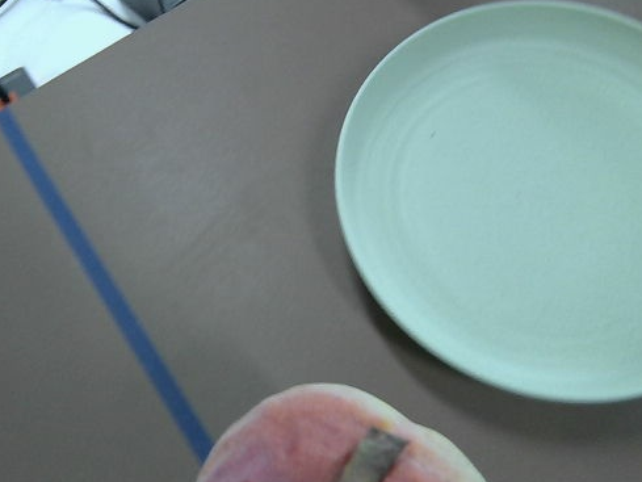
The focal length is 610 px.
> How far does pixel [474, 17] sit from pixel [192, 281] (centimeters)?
22.8 centimeters
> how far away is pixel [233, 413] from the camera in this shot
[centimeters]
29.7 centimeters
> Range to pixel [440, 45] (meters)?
0.364 meters
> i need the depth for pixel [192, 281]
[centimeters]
32.4 centimeters
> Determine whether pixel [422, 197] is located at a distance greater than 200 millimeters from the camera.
Yes
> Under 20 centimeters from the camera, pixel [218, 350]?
No
